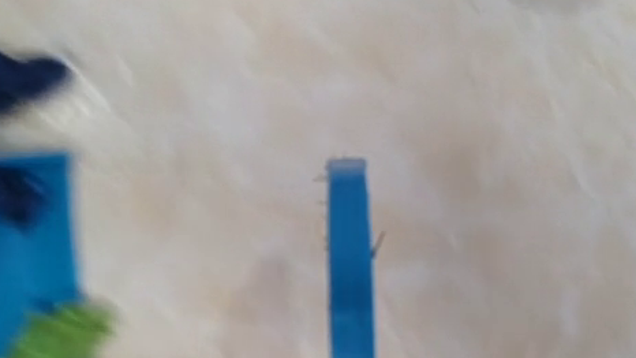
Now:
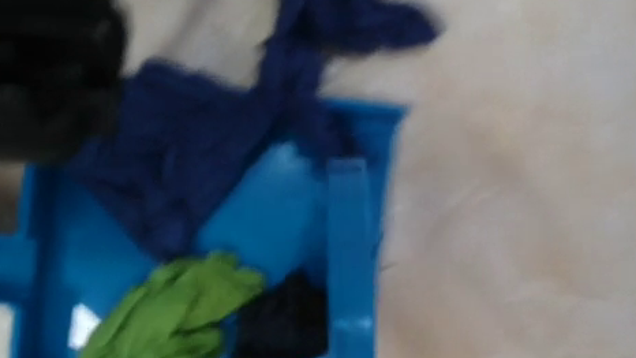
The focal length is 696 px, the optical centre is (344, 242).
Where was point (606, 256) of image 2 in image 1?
[280, 274]
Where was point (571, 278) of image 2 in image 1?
[250, 301]
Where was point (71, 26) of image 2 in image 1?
moved
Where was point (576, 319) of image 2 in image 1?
[264, 337]
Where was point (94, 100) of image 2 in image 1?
moved
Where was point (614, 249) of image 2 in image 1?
[287, 266]
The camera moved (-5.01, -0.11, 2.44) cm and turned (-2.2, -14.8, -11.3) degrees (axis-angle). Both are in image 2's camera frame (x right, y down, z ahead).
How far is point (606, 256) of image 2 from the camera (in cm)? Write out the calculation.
In image 1: (280, 274)
Lens distortion: too large to triangulate
Depth by eye ≈ 23.8 cm
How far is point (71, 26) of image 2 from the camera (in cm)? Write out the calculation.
In image 1: it moved, so can't triangulate
Depth by eye ≈ 10.4 cm
